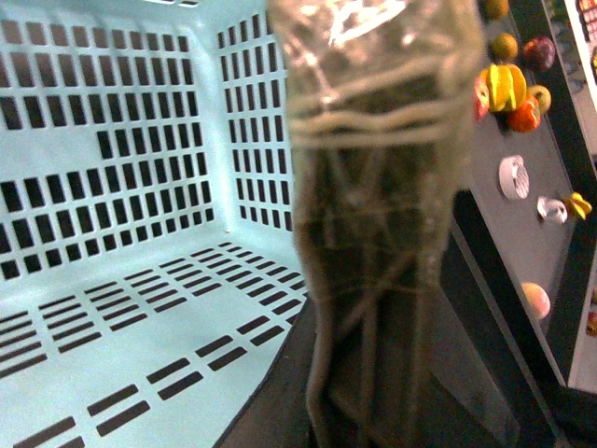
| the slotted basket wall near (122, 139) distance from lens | 30 cm |
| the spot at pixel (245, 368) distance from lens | 21 cm |
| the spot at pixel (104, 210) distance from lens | 30 cm |
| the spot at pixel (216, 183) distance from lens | 36 cm |
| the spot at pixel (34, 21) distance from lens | 25 cm |
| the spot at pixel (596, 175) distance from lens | 121 cm |
